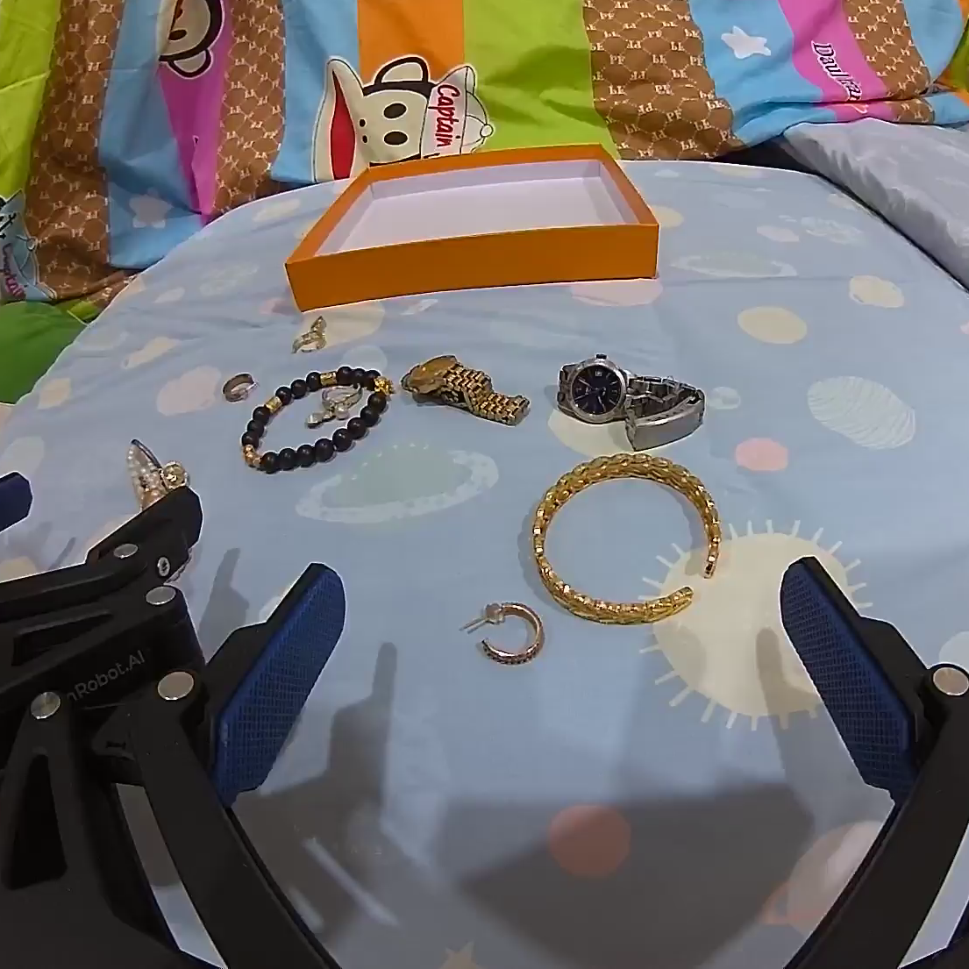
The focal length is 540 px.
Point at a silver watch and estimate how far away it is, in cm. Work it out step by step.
Pixel: (655, 409)
Edge pixels: (558, 381), (695, 428)
Span in pixels = √((695 − 558)² + (428 − 381)²) = 145 px
True span ≈ 5.5 cm
Depth = focal length × true span / span in pixels = 540 × 5.5 / 145 = 20.5 cm
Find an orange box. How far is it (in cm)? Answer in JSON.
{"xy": [558, 195], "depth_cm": 40.4}
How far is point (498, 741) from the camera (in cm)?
11.9
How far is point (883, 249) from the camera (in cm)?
32.9
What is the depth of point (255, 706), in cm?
6.4
